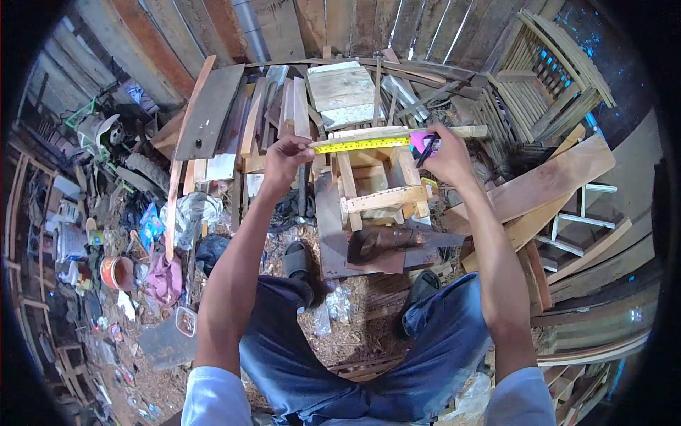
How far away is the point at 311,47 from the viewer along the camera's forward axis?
0.871 m

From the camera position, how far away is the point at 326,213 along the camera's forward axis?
61.1 cm

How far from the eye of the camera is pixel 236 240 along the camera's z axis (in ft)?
0.970

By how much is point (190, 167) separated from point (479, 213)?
914 millimetres

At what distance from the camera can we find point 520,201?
621 mm

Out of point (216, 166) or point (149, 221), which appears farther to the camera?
point (149, 221)

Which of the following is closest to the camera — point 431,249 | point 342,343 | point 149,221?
point 431,249

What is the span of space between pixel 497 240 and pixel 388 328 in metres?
0.604

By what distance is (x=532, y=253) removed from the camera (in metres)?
0.549

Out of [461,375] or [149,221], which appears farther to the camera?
[149,221]

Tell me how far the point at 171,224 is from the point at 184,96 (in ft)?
2.578

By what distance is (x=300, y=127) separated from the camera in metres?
0.716

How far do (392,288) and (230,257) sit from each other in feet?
2.006

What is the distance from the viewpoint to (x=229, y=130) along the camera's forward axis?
651 mm

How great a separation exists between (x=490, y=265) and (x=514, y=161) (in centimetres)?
103.2

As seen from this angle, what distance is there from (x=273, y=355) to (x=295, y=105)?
2.596ft

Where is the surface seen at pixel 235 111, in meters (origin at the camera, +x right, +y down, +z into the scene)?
(-0.364, -0.371, 0.677)

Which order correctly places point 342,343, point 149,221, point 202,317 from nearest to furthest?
point 202,317, point 342,343, point 149,221

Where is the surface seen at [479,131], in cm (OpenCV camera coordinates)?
(32.8, -18.7, 39.4)

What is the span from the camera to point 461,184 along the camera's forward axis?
0.277m

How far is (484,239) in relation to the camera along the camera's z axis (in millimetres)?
251

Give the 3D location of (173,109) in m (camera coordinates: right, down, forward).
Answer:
(-0.975, -0.625, 0.938)

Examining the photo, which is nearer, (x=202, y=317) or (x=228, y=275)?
(x=202, y=317)
